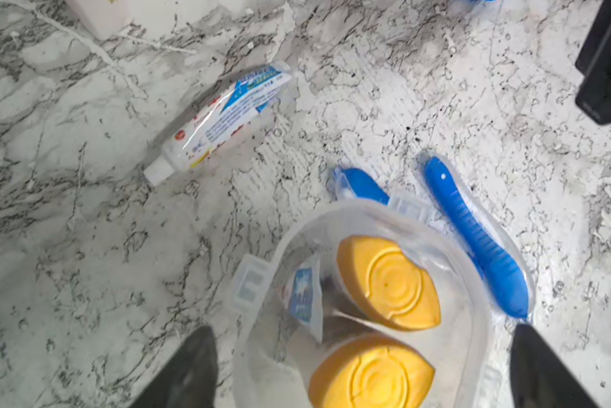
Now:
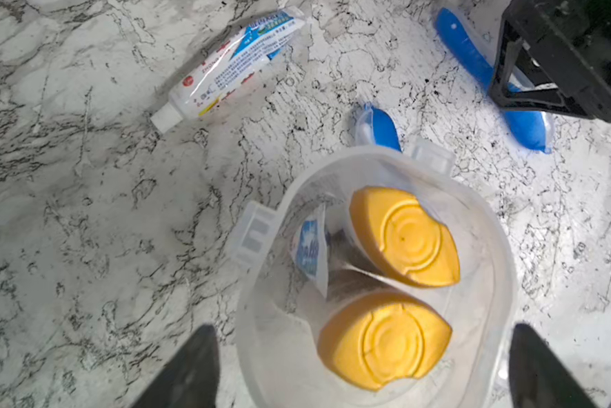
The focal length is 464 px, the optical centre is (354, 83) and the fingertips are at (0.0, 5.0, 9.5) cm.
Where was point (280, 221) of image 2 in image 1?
[274, 271]
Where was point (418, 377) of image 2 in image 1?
out of view
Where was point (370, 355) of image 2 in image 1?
[358, 399]
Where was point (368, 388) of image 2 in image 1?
out of view
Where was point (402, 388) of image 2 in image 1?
out of view
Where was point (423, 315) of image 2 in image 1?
[407, 357]
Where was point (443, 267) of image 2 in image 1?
[425, 310]
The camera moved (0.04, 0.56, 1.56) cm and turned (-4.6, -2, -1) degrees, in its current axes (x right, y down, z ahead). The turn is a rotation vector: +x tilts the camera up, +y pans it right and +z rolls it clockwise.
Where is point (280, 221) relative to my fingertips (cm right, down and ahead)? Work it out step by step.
Match in image 1: (274, 271)
Lens distortion: small, but non-square pixels can throw off triangulation
Estimated depth ≈ 13.0 cm
Right of the camera ≈ -2.1 cm
Down from the camera ≈ 3.6 cm
From the fingertips = (right, down, depth) − fingertips = (-2.1, 3.6, 13.0) − (0.0, 5.0, 9.5) = (-2.1, -1.4, 3.5) cm
Would the fingertips close on that exact spot? no
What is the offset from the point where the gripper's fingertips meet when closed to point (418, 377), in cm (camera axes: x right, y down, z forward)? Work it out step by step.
Match in image 1: out of view, so can't triangulate
Estimated depth ≈ 13.8 cm
Right of the camera ≈ 1.9 cm
Down from the camera ≈ 8.2 cm
From the fingertips = (right, down, depth) − fingertips = (1.9, 8.2, 13.8) − (0.0, 5.0, 9.5) = (1.9, 3.2, 4.3) cm
Would the fingertips close on that exact spot? no
